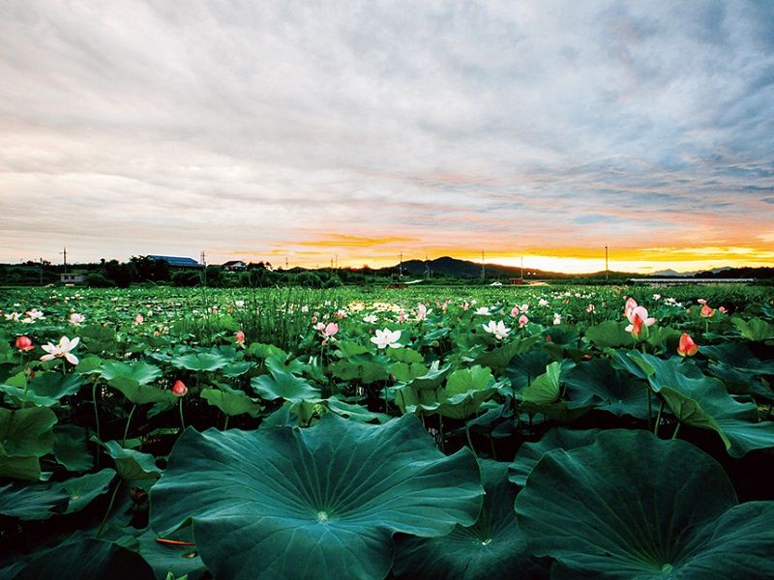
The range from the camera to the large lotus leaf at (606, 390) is 2.25 m.
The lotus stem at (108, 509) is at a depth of 1.94 m.
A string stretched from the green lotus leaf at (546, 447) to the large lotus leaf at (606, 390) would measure 0.63 m.
